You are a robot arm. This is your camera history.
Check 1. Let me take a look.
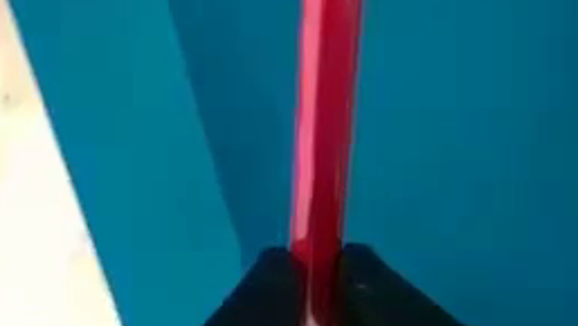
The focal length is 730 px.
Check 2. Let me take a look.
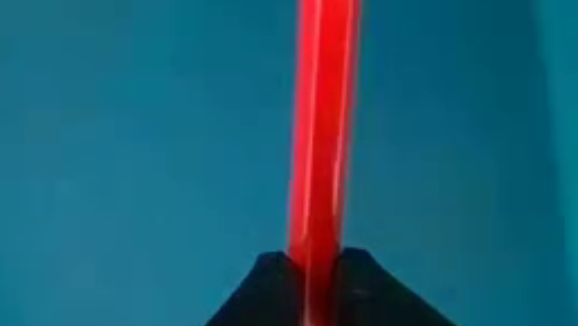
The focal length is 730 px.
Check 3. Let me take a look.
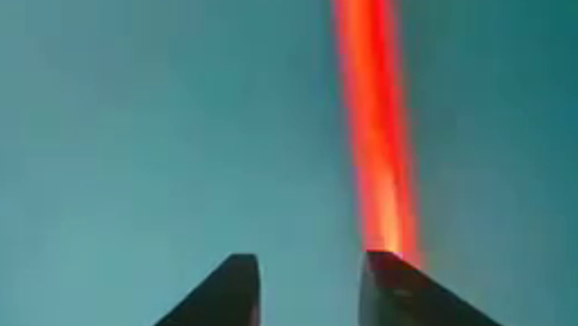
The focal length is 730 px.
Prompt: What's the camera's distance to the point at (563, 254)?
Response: ~13.8cm.

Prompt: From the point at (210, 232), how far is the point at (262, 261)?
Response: ~1.1cm.

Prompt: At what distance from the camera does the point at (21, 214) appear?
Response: ~13.5cm.

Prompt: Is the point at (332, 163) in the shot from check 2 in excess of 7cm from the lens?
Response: Yes.

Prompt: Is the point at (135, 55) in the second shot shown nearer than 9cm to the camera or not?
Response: No.

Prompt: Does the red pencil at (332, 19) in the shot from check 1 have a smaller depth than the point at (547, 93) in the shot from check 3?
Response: Yes.

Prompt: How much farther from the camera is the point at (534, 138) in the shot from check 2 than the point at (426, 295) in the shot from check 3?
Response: 5.7cm.

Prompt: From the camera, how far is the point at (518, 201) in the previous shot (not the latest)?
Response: ~15.1cm.

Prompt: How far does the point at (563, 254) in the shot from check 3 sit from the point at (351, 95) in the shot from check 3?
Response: ~5.0cm.

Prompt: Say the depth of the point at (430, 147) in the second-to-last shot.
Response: ~14.6cm.

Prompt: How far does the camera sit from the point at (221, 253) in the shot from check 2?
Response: ~15.3cm.

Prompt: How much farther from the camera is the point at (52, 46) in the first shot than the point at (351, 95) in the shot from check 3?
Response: 6.8cm.

